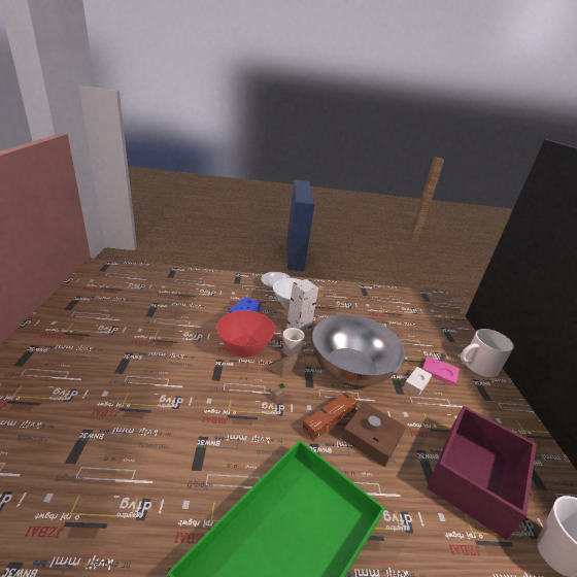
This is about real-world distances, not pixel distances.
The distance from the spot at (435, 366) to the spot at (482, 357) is 11.6 centimetres.
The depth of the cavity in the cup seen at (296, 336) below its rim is 4.8 centimetres.
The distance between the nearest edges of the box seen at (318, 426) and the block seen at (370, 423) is 1.2 centimetres.
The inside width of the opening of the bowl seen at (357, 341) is 21.2 centimetres.
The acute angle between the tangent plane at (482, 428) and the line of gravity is 0 deg.
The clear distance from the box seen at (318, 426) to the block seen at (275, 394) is 8.2 centimetres.
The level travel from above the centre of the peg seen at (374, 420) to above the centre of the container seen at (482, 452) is 19.8 centimetres.
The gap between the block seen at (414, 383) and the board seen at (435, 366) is 1.3 centimetres.
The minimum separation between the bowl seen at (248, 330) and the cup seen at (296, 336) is 2.3 centimetres.
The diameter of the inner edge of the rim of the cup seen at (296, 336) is 4.3 centimetres.
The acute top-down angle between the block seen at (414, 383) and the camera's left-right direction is 51 deg.
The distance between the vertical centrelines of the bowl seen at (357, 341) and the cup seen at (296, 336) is 15.2 centimetres.
